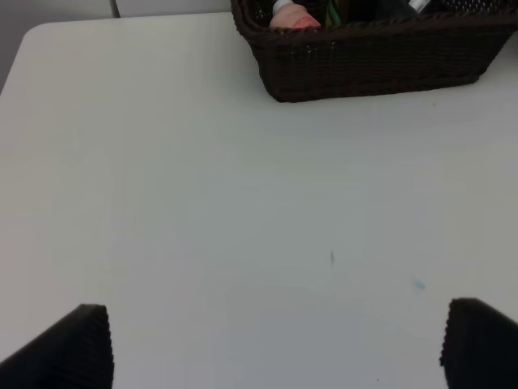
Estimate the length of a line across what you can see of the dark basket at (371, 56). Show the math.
Actual span ≈ 23.8 cm
Edges: (252, 51), (499, 51)
Span in pixels = 499 − 252 = 247 px
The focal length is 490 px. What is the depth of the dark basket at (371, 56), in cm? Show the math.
Depth = focal length × actual span ÷ span in pixels = 490 × 23.8 ÷ 247 = 47.2 cm
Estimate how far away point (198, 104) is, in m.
0.523
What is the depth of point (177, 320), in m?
0.372
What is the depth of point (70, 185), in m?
0.454
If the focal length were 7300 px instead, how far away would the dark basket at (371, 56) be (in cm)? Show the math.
Depth = focal length × actual span ÷ span in pixels = 7300 × 23.8 ÷ 247 = 703.4 cm
